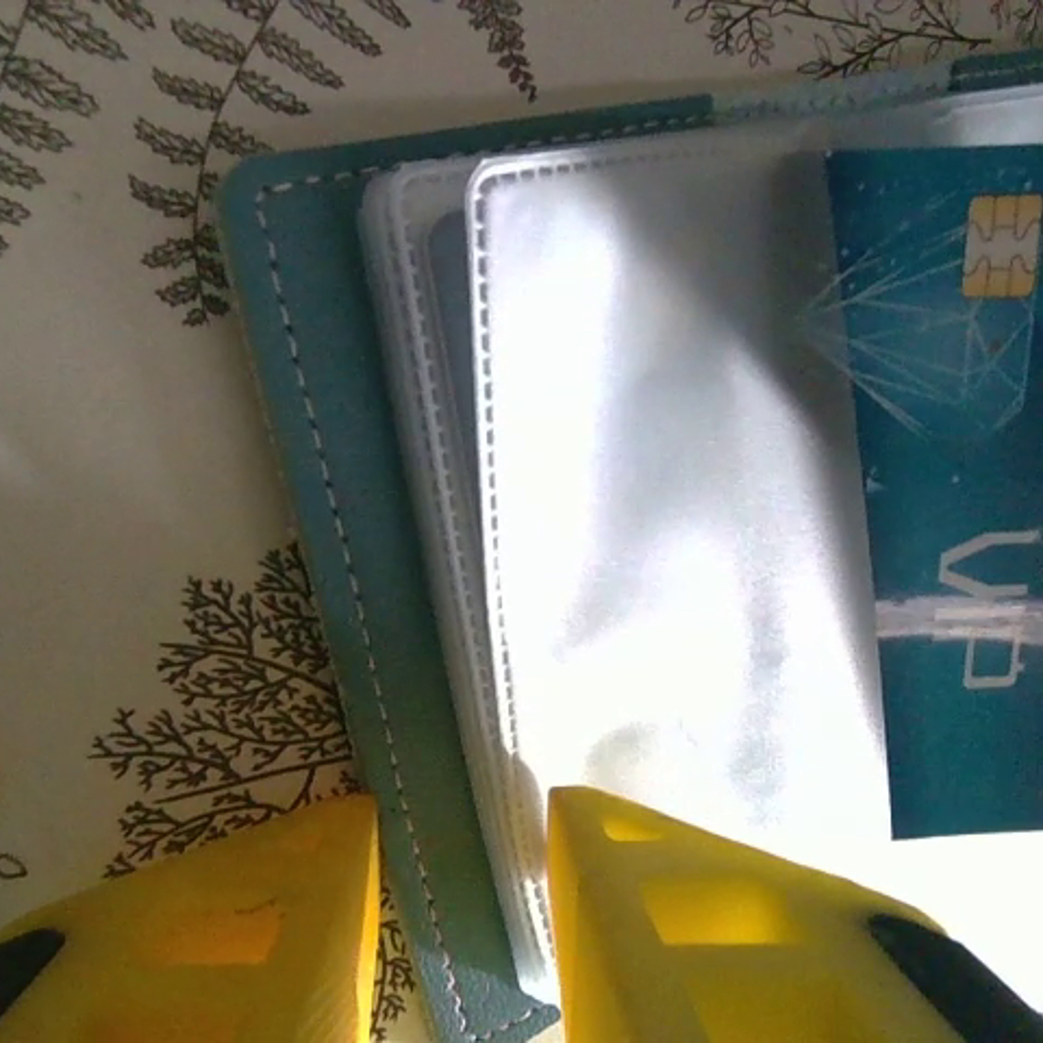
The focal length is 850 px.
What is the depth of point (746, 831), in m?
0.11
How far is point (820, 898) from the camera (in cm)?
6.6
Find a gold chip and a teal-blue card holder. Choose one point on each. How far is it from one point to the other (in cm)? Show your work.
Gold chip: at (1004, 235), depth ~ 9.7 cm
Teal-blue card holder: at (313, 500), depth ~ 8.6 cm
Difference in the image plane ~ 8.4 cm
Depth difference = 9.7 - 8.6 = 1.1 cm
Distance = sqrt(difference in the image plane**2 + depth difference**2) = sqrt(8.4**2 + 1.1**2) = 8.5 cm
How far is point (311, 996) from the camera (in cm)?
6.0
